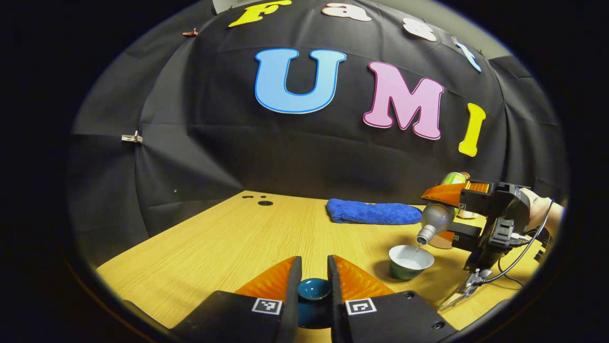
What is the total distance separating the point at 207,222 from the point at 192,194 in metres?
0.328

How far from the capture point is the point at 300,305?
75 millimetres

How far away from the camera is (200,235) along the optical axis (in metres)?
0.284

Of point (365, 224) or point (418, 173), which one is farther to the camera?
point (418, 173)

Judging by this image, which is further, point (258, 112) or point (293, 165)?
point (293, 165)

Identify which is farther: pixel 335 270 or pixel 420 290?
pixel 420 290

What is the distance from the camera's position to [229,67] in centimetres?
50.7

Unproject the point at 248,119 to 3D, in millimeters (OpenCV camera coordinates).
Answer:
(-208, -219, 574)

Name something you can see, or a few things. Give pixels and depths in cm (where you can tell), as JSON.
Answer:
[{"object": "green label", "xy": [456, 178]}, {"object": "white-lined green teacup", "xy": [411, 261], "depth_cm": 20.5}, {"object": "light wooden table", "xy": [231, 240], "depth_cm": 29.4}]

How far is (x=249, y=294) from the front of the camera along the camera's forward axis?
69 mm

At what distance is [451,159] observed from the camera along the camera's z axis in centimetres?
55.8

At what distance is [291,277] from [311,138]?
54.9 cm

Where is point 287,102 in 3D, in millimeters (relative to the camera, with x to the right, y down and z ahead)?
(-62, -274, 545)

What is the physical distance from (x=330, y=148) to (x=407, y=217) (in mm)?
389

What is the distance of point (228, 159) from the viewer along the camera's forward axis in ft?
2.069

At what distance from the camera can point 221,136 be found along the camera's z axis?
1.931 ft

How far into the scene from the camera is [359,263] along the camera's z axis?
251mm

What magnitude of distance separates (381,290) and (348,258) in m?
0.229
